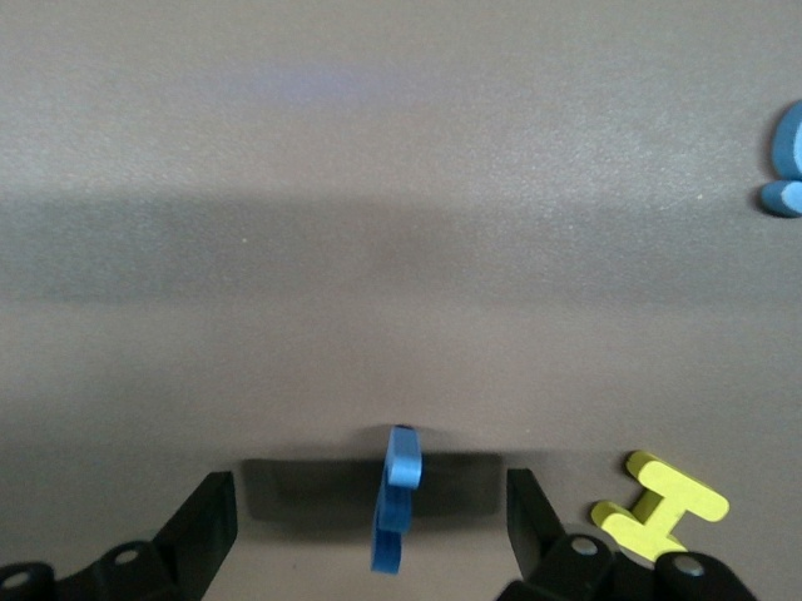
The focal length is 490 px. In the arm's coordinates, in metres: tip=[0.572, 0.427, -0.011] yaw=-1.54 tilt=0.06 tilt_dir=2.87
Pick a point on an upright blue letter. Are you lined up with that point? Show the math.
Upright blue letter: at (396, 500)
Where the gripper would land: (371, 478)
Gap right in the picture ≈ 0.009 m
Gap up in the picture ≈ 0.009 m (measured in the arm's xy plane; from this camera angle, the point appears below the landing spot)
Picture right, in the arm's axes = (cos(yaw), sin(yaw)) = (cos(-1.54), sin(-1.54)) = (0.031, -1.000)
Picture up, in the arm's axes = (-sin(yaw), cos(yaw)) = (1.000, 0.031)
Move = gap right × picture right + gap up × picture up = 0.009 × (0.031, -1.000) + 0.009 × (1.000, 0.031) = (0.009, -0.009) m
Goal = tip + move = (0.572, 0.427) + (0.009, -0.009) = (0.581, 0.418) m
Length of the move = √(0.009² + (-0.009)²) = 0.013 m
Lined up (within 0.02 m)? 0.013 < 0.02, so yes
